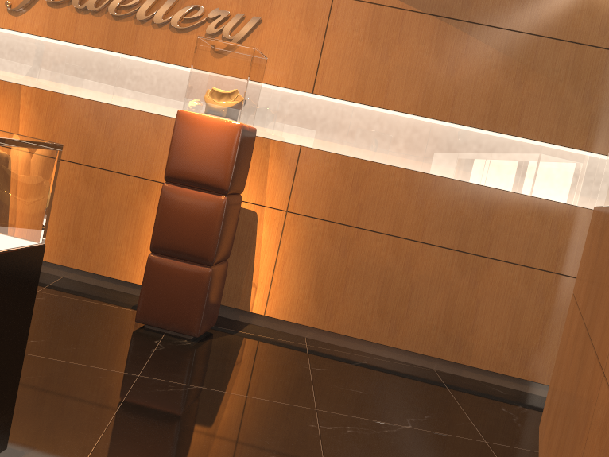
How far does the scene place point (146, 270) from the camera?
4.77 m

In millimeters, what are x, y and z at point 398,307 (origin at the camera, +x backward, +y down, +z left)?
(-5349, 603, -716)

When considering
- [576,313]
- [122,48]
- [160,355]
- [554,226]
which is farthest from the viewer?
[122,48]

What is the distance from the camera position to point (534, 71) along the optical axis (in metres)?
5.08

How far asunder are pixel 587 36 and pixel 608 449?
4060 millimetres

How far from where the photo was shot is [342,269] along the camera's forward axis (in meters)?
5.39

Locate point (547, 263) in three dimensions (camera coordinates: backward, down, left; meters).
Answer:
(-5.16, 0.26, -1.79)

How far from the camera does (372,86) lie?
17.3ft

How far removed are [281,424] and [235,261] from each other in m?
2.04

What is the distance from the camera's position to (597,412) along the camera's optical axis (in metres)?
2.01

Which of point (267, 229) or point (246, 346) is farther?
point (267, 229)

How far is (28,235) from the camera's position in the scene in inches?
98.4

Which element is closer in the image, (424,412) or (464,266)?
(424,412)

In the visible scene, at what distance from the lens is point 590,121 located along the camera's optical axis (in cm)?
505

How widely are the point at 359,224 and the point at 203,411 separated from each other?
2190 millimetres

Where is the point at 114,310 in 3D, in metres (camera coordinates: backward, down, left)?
(-5.13, 0.59, 1.37)

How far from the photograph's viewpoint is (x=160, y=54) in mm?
5481

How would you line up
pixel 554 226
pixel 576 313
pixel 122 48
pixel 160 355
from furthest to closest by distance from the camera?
pixel 122 48
pixel 554 226
pixel 160 355
pixel 576 313

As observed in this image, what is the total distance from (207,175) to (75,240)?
164cm

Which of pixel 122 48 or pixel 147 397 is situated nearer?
pixel 147 397

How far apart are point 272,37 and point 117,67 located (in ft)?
4.11

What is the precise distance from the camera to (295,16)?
5.31m

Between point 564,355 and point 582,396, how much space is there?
1189mm
